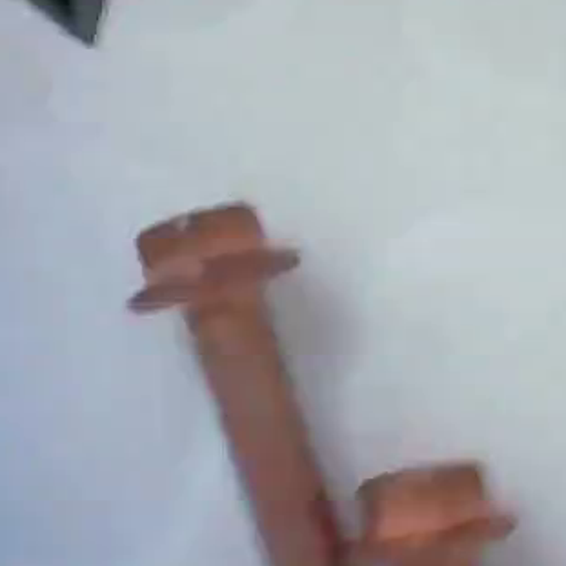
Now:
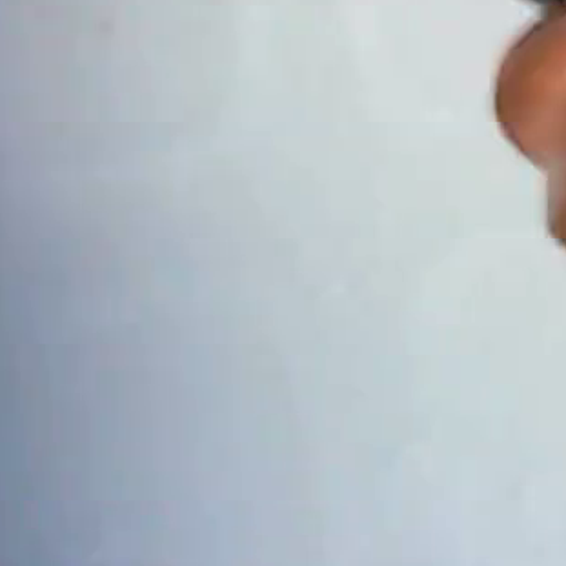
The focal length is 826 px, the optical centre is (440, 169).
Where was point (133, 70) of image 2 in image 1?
out of view
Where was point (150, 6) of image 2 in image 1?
out of view
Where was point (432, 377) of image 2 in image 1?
out of view
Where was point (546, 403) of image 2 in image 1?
out of view
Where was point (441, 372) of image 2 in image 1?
out of view
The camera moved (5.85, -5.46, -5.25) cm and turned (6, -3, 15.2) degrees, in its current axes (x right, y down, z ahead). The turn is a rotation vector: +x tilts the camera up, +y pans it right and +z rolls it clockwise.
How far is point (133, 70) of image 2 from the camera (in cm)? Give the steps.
Match in image 1: out of view, so can't triangulate
Depth by eye ~ 26.7 cm
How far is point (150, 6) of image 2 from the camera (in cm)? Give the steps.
Match in image 1: out of view, so can't triangulate
Depth by eye ~ 26.4 cm
